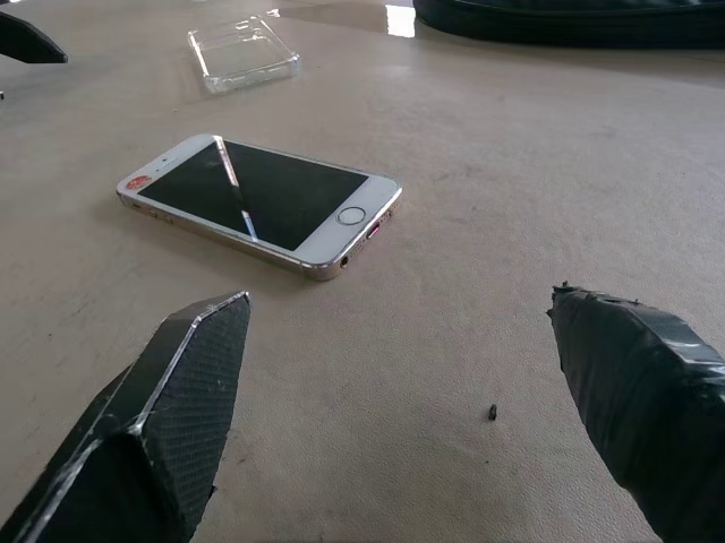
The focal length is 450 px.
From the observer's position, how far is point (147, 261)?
17.7 centimetres

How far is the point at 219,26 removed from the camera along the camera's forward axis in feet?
1.322

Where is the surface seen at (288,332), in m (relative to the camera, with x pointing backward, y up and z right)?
(-0.142, -0.020, -0.022)

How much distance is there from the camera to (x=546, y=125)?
21.8cm

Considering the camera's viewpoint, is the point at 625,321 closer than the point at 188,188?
Yes

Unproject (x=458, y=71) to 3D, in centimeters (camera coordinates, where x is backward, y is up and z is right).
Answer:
(-27.5, 12.2, 6.2)

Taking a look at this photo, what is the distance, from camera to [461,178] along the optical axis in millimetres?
194

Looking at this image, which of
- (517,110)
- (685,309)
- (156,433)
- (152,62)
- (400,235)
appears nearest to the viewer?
(156,433)

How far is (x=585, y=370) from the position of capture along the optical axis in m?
0.086

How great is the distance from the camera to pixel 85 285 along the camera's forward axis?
171 millimetres

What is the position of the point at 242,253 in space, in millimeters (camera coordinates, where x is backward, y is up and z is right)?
(-175, 6, -45)

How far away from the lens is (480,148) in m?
0.209

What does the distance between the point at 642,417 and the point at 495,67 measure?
255 mm

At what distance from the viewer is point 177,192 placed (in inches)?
7.87

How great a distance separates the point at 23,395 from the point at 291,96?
0.213m

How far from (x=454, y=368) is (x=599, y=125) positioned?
15.7 cm

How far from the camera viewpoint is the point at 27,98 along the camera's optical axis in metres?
0.328

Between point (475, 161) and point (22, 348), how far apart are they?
19.0 cm

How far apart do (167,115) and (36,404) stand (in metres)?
0.202

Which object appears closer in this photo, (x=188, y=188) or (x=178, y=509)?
(x=178, y=509)

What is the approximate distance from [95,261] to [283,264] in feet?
0.267

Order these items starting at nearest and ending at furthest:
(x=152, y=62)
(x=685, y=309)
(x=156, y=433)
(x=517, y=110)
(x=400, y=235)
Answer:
(x=156, y=433) < (x=685, y=309) < (x=400, y=235) < (x=517, y=110) < (x=152, y=62)

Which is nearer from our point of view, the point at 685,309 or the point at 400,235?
the point at 685,309
